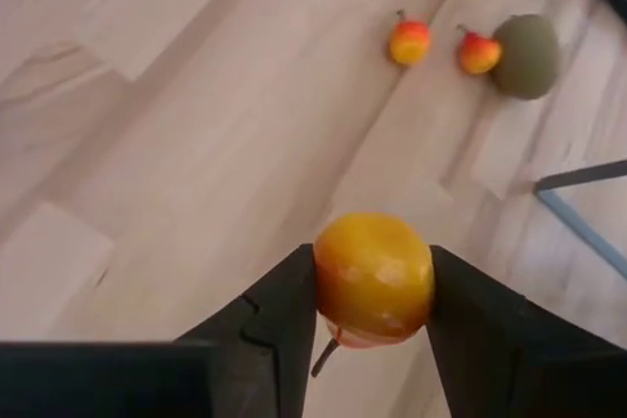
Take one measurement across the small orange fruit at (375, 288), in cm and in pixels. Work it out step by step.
Actual span ~ 2.9 cm
Opposite edges: (369, 212), (380, 345)
Span in pixels = sqrt((380 - 369)**2 + (345 - 212)**2) = 133 px
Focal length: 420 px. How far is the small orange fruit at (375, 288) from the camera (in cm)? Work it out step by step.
Depth = focal length * actual span / span in pixels = 420 * 2.9 / 133 = 9.2 cm
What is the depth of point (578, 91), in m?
0.431
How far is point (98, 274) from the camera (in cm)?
22.0
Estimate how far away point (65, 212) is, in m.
0.218
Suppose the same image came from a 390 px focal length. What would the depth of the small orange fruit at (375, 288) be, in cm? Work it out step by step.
Depth = focal length * actual span / span in pixels = 390 * 2.9 / 133 = 8.5 cm
